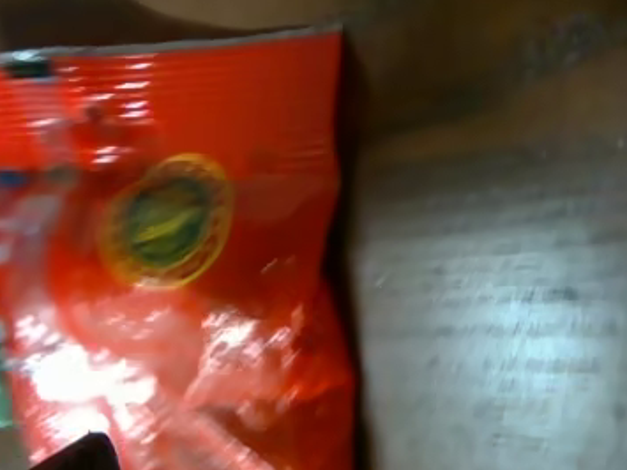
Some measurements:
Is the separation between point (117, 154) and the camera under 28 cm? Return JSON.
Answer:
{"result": true}
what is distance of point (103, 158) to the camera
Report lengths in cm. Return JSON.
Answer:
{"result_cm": 13.0}
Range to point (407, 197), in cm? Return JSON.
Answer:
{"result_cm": 11.1}
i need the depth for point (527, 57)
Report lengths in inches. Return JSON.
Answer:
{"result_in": 3.5}
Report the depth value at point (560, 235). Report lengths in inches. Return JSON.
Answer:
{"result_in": 3.8}
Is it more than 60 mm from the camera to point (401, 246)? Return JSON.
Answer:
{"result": true}
